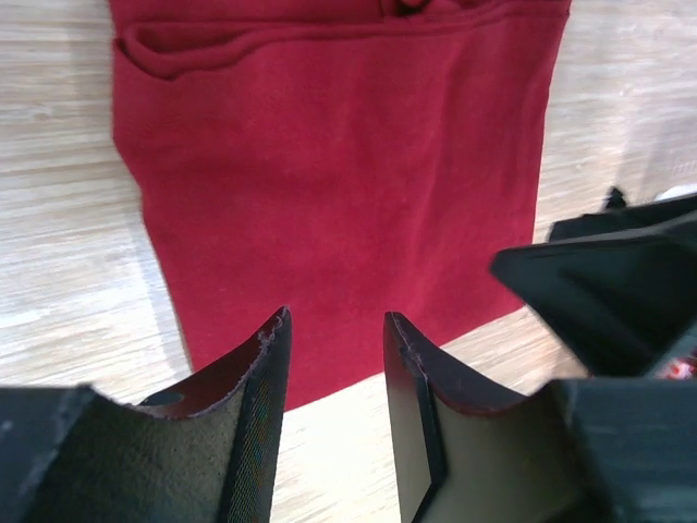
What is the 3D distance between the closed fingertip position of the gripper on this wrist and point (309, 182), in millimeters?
84

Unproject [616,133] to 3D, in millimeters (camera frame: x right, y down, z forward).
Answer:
(200, -98, 317)

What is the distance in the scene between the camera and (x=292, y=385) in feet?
0.84

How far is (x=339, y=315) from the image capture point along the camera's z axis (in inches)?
9.90

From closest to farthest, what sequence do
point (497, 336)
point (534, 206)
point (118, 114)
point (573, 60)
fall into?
point (118, 114) < point (573, 60) < point (534, 206) < point (497, 336)

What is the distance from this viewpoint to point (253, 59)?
0.17 m

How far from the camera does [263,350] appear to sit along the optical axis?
0.10m

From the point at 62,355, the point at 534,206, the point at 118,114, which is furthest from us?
the point at 534,206

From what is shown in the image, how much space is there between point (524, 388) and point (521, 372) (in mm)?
28

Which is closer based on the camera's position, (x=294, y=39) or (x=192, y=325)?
(x=294, y=39)

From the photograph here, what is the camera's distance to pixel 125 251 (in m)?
0.18

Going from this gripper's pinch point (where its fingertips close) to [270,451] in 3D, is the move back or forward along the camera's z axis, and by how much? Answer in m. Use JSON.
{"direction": "back", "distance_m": 0.046}

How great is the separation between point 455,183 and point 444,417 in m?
0.21

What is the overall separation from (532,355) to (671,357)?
0.823 ft

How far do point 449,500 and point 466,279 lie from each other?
0.762 ft

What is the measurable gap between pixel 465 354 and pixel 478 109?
0.615 ft

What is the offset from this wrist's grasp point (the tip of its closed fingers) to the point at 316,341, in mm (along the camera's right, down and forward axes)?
(-16, 27, 101)

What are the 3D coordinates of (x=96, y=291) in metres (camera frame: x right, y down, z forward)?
(-0.110, 0.012, 0.185)

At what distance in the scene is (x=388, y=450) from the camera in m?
0.34

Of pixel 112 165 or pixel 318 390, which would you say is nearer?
pixel 112 165

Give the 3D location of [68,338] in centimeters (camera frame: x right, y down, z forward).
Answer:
(-12.4, 3.3, 18.7)

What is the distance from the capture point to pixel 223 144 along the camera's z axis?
18.3 cm

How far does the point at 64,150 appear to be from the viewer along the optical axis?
0.16 m

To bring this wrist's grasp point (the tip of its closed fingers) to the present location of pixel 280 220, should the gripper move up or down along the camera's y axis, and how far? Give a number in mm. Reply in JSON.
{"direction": "up", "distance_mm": 39}

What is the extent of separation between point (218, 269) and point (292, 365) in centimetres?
7.9

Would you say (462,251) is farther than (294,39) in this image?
Yes

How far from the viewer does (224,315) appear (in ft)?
0.70
